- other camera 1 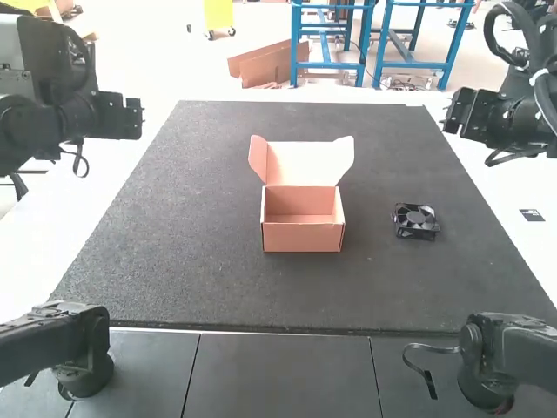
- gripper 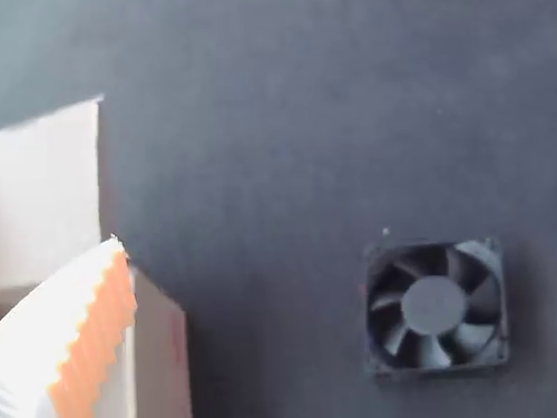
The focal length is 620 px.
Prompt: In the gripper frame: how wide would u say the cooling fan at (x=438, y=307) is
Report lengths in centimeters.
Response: 9.2 cm.

